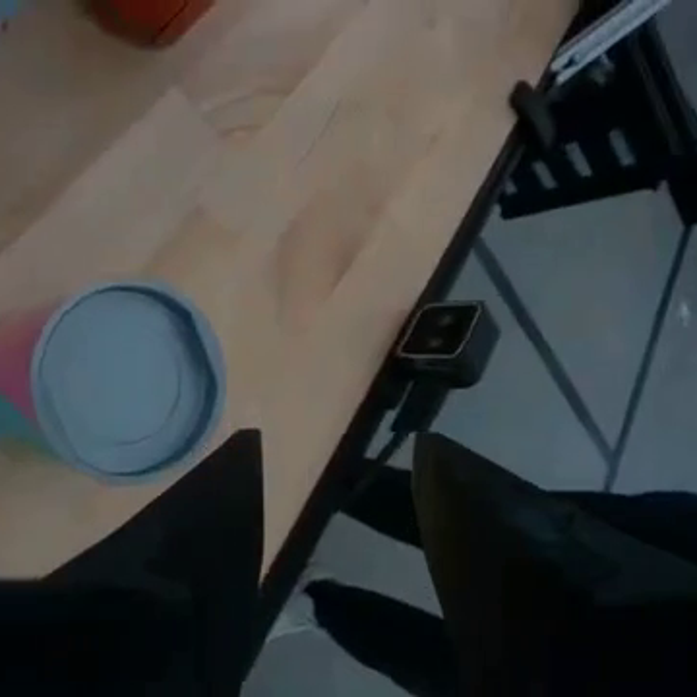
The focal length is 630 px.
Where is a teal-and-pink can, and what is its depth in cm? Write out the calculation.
Pixel: (97, 366)
Edges: (95, 289), (95, 475)
Span in pixels = 475 - 289 = 186 px
True span: about 5.6 cm
Depth = focal length * true span / span in pixels = 630 * 5.6 / 186 = 19.0 cm
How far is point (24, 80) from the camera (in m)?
0.258
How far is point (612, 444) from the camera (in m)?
2.387
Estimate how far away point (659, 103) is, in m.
0.635
